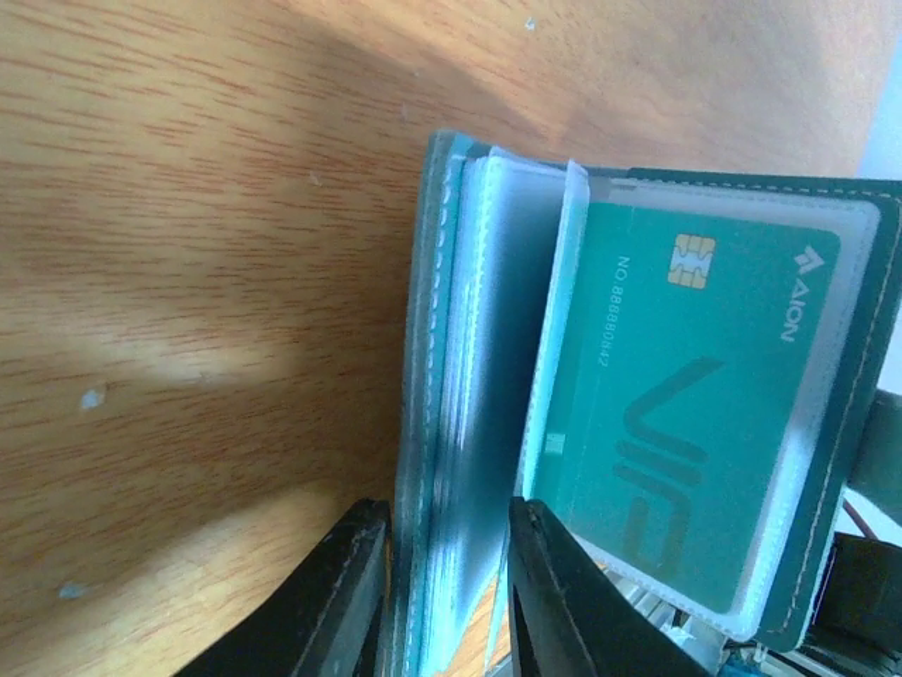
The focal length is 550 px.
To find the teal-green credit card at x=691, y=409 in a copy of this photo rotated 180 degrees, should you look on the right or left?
Left.

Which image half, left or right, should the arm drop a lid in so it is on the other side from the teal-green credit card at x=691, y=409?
Left.

